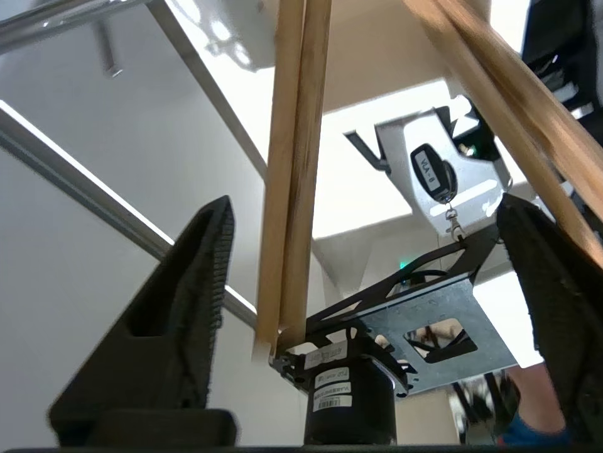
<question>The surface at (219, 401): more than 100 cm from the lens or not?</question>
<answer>No</answer>
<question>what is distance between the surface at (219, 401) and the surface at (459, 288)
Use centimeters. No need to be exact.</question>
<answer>32 cm</answer>
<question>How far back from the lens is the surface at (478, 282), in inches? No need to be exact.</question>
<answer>12 in</answer>
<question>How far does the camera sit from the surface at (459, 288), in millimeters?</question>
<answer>311 mm</answer>
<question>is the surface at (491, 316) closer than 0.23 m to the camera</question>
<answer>No</answer>
